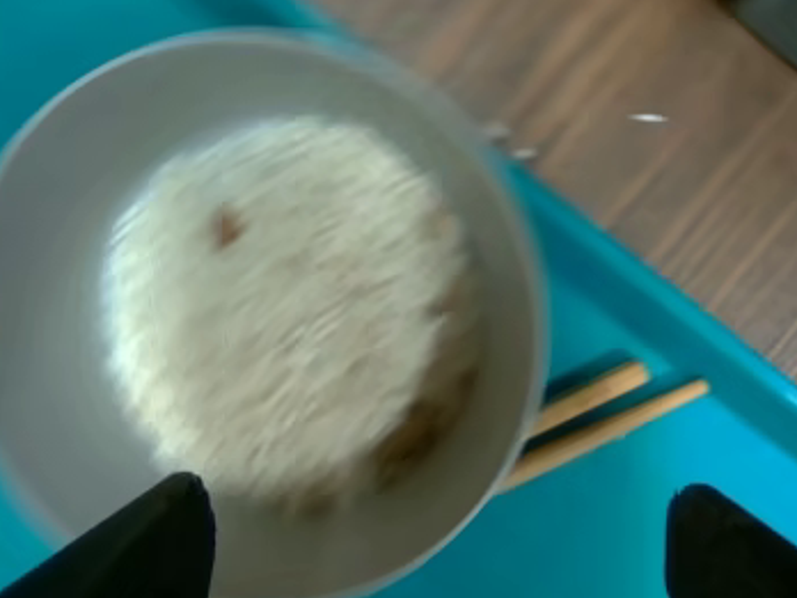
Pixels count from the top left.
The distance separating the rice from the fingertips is 0.098 m.
